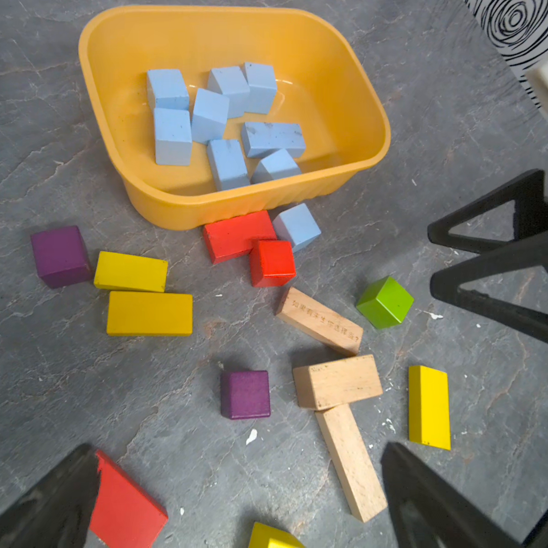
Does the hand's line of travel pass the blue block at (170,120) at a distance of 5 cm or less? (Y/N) N
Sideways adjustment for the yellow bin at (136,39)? Left: 8.2 cm
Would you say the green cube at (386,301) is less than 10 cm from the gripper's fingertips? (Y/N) N
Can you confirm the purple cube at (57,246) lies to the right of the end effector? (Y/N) N
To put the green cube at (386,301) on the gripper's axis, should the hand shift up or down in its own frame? Down
